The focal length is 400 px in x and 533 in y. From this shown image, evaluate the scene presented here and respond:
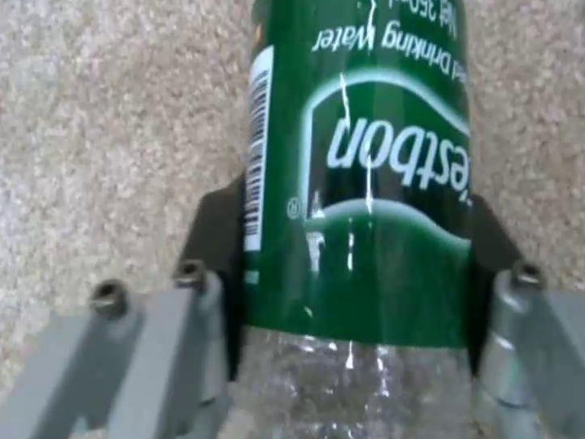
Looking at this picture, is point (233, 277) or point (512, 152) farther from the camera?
point (512, 152)

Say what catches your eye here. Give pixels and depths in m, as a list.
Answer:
- bottle (359,145): 0.086 m

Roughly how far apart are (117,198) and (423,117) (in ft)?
0.404

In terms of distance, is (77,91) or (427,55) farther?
(77,91)

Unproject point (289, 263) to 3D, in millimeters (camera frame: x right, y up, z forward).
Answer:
(-1, -7, 90)

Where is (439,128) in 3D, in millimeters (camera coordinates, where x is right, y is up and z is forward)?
(34, 16, 90)

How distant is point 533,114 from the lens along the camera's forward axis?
14.1cm

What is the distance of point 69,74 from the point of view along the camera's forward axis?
171 mm

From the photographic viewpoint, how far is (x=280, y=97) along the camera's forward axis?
3.73 inches

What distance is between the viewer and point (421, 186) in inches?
3.43

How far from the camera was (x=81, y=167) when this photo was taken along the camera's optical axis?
0.164 meters

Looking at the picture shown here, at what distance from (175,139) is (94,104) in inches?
1.55

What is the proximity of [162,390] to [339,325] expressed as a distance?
3.7 centimetres

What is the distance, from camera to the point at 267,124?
0.097 metres

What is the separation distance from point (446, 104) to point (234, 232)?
2.23 inches

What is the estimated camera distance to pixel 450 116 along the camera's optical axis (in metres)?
0.093

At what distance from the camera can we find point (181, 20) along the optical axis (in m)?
0.167

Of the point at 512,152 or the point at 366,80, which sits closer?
the point at 366,80
